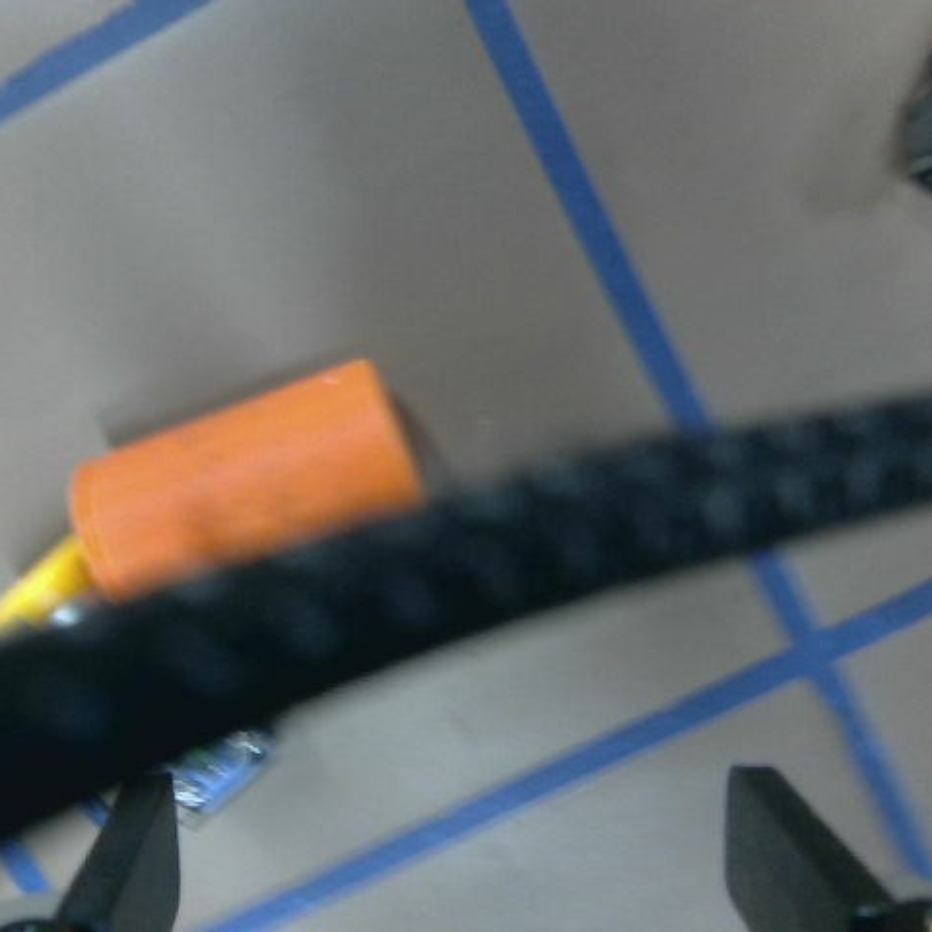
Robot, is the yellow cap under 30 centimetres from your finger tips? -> Yes.
